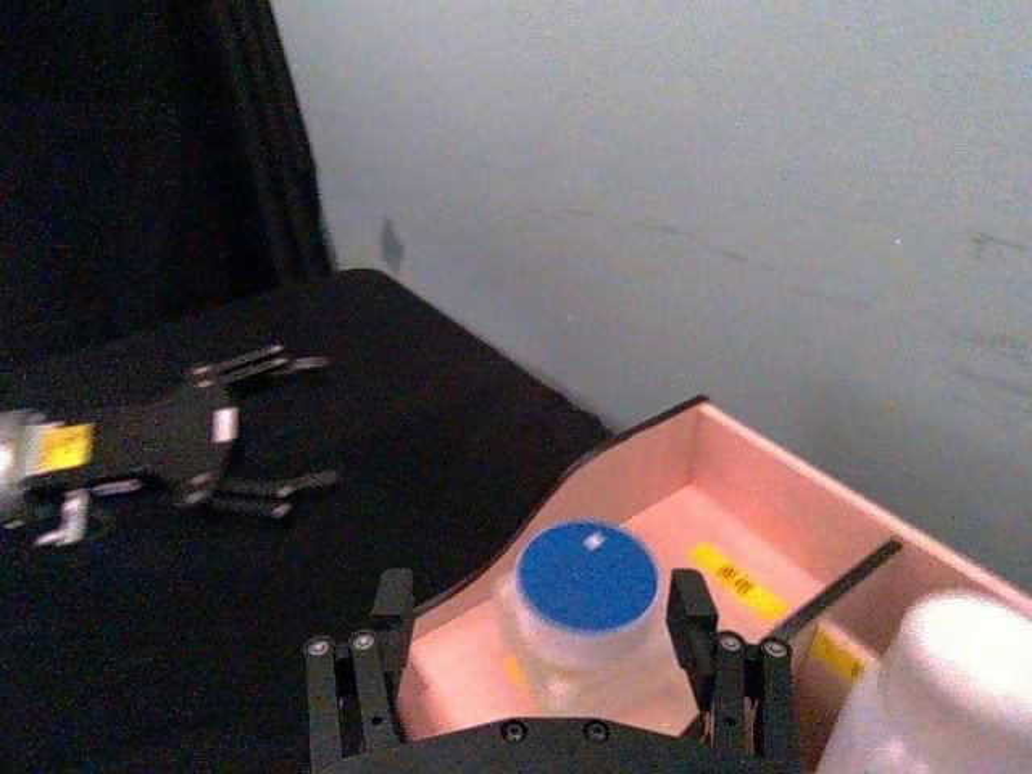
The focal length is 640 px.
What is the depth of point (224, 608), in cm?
39.9
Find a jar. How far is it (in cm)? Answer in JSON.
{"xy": [590, 620], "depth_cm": 21.6}
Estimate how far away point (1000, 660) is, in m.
0.140
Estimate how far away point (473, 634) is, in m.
0.279
